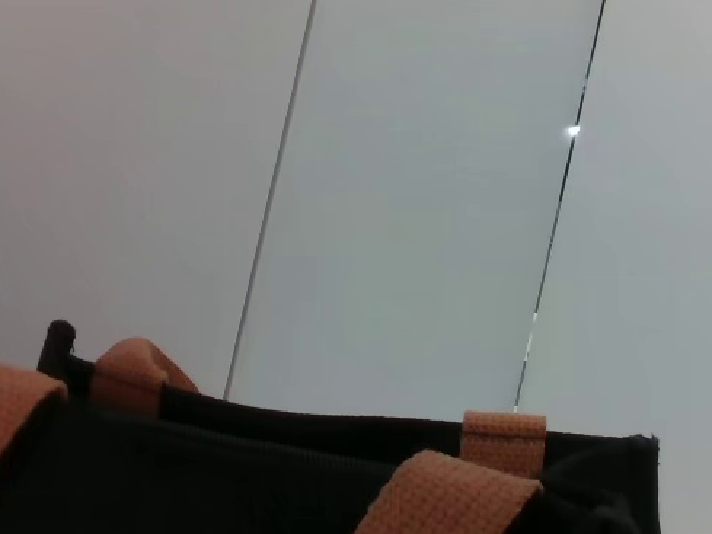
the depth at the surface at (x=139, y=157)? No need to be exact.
Maybe 470 mm.
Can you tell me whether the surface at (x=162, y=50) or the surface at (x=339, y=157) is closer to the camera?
The surface at (x=162, y=50), it seems.
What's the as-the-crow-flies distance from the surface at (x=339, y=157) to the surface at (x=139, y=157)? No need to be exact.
approx 166 mm
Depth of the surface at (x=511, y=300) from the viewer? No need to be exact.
That's 845 mm.
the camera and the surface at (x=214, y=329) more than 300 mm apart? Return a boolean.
True
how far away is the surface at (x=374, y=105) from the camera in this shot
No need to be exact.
Its depth is about 621 mm.
